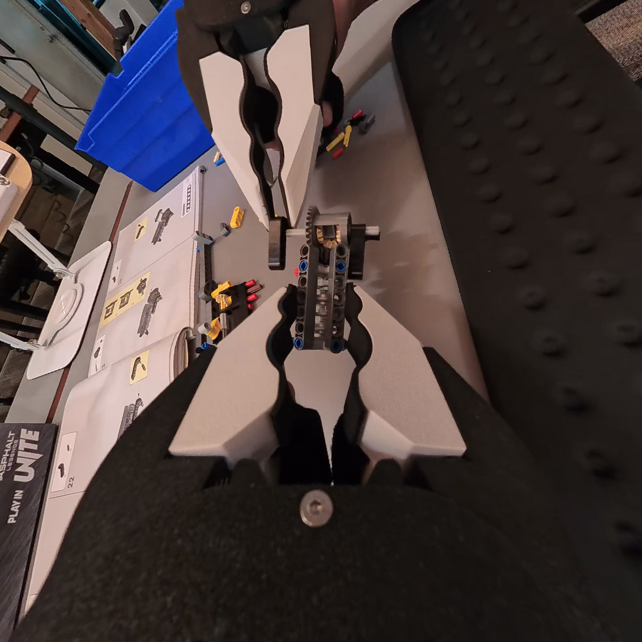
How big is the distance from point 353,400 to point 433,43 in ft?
0.936

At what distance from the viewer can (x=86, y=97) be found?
12.804ft

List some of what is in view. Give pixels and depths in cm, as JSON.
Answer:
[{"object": "dark grey beam-and-gear lego assembly", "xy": [323, 281], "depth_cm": 14.2}, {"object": "perforated black mat", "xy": [528, 243], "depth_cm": 12.9}, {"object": "grey counter", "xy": [399, 194], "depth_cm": 20.2}]

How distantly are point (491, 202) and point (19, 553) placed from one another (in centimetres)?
50.5

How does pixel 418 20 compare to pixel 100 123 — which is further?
pixel 100 123

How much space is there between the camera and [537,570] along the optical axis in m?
0.045

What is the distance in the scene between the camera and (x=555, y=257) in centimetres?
12.2

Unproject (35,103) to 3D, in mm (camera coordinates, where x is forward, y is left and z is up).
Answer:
(3364, 3560, 2712)

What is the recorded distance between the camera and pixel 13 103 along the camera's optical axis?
52.9 centimetres

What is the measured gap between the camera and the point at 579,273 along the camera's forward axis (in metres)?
0.116

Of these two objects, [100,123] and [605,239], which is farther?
[100,123]

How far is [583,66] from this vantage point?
5.74 inches

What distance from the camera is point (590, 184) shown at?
12.5cm

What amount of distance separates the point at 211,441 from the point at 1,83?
5482 mm

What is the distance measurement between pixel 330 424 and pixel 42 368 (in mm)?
510

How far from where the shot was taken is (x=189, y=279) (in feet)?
0.980

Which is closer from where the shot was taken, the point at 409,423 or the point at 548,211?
the point at 409,423

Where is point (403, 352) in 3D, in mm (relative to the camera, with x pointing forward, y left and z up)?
(93, -29, -11)
